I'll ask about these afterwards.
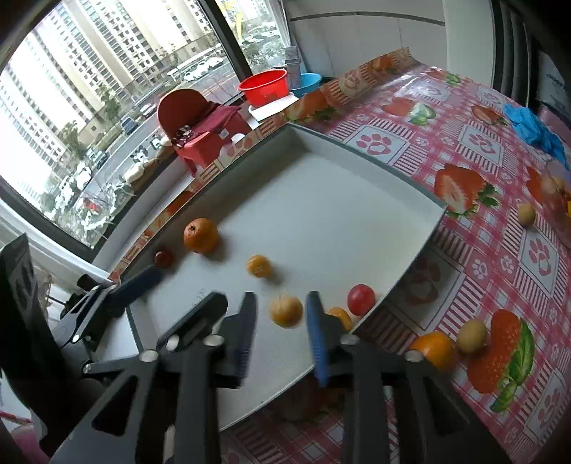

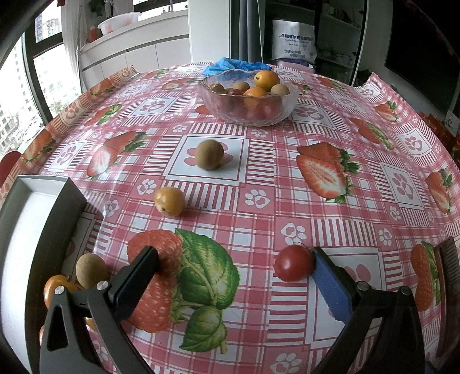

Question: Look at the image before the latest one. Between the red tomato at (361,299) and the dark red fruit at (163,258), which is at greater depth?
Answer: The dark red fruit

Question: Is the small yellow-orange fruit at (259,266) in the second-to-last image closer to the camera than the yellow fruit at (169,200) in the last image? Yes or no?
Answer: No

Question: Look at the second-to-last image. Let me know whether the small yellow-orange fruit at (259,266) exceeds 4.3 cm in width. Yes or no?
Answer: No

